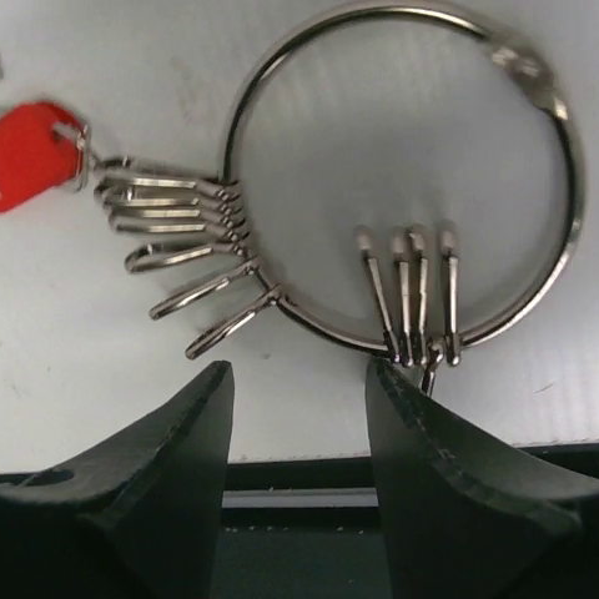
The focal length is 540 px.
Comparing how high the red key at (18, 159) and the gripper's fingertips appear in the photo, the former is higher.
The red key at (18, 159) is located 3.8 inches from the end effector's fingertips.
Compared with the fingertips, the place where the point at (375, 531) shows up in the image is lower.
